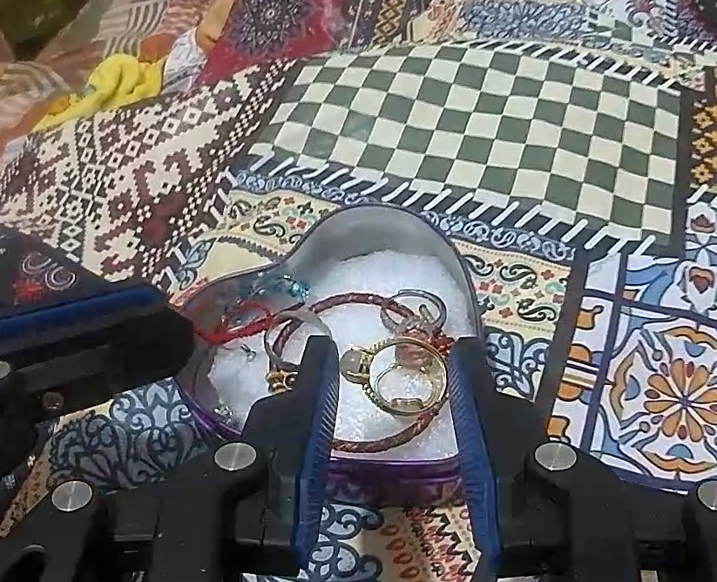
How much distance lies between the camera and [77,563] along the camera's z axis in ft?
0.194

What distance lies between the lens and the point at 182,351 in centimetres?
12.4

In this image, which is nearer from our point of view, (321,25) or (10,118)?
(321,25)

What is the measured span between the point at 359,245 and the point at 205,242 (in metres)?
0.083

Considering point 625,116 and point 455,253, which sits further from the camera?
point 625,116

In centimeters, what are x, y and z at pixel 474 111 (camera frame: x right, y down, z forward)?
(5.6, -8.6, 24.7)

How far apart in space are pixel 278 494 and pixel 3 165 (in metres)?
0.398

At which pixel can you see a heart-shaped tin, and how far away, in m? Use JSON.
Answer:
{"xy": [368, 240], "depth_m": 0.193}

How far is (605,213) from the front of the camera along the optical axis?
20.9cm

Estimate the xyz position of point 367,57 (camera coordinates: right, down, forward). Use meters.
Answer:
(0.004, -0.128, 0.276)

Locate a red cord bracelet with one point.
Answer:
(238, 322)

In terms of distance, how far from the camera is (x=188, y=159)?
286 mm

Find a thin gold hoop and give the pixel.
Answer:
[408, 385]

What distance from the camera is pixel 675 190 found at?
0.208m

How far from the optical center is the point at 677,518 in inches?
2.64

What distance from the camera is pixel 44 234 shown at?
277 mm

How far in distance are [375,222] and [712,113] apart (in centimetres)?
18.8

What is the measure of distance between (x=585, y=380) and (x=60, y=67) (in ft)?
3.589

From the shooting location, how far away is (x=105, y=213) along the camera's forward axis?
0.286 metres

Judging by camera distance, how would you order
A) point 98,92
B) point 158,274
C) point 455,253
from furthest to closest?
point 98,92
point 158,274
point 455,253

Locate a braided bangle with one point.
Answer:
[403,436]
